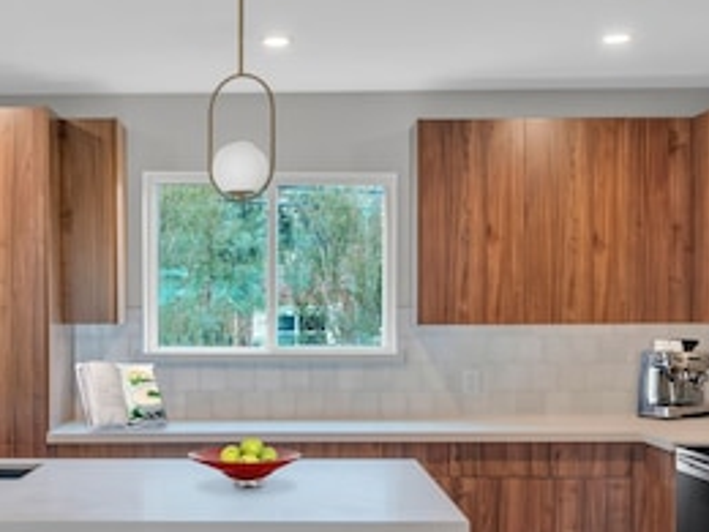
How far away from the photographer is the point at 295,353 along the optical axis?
17.2ft

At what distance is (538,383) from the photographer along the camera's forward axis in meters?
5.32

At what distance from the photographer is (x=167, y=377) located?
521 cm

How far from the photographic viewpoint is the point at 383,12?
3865 millimetres

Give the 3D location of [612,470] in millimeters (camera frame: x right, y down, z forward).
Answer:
(1062, 852, 4665)

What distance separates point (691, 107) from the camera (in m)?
5.33

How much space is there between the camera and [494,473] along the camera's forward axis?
15.2 ft

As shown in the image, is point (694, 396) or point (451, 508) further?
point (694, 396)

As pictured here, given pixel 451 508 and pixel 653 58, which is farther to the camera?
pixel 653 58

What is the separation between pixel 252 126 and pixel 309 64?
0.71 meters

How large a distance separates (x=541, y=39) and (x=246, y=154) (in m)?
1.64

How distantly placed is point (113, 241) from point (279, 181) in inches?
33.5

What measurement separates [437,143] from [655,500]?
1.77m

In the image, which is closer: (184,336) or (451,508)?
(451,508)

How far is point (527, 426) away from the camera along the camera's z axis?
15.8ft

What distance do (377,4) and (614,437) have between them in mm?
2068

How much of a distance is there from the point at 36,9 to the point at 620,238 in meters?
2.68

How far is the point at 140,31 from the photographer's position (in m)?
4.02

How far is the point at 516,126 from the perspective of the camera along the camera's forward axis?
5002 mm

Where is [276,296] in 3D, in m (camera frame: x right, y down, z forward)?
(-0.38, 0.15, 5.31)

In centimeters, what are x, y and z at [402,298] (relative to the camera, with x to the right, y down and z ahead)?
(22, 16, 531)
